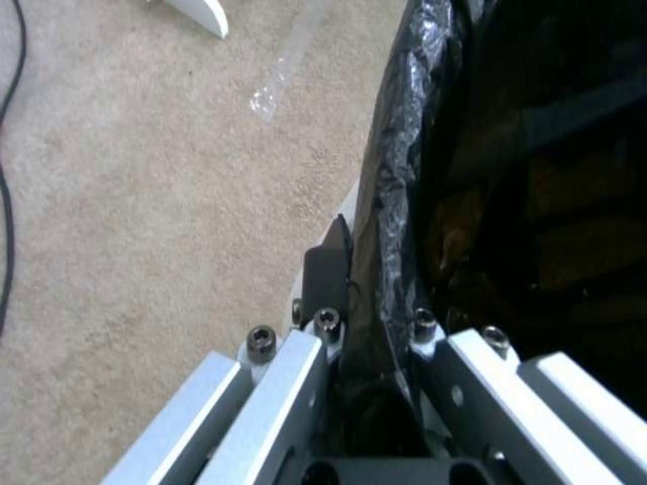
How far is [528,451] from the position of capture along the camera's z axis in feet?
0.199

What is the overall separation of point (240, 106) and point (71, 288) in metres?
0.342

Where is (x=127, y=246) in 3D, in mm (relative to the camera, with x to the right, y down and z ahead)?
(-269, 5, 451)

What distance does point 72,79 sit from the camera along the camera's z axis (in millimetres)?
520

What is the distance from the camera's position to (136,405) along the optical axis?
1.271ft

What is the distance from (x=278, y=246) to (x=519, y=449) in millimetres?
469

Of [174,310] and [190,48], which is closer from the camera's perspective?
[174,310]

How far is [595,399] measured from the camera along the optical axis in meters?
0.068

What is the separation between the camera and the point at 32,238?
16.47 inches

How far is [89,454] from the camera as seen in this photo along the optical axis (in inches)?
14.11

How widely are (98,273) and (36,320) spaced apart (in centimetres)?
7.3

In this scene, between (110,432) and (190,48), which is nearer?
(110,432)

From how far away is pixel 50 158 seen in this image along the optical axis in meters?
0.462

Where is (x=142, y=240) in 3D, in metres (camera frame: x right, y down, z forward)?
(-0.254, -0.002, 0.460)

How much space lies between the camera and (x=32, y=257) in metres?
0.411

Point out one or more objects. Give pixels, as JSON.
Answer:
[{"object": "bag", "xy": [397, 203]}]

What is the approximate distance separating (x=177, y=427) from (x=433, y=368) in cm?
6.5

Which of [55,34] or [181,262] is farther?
[55,34]
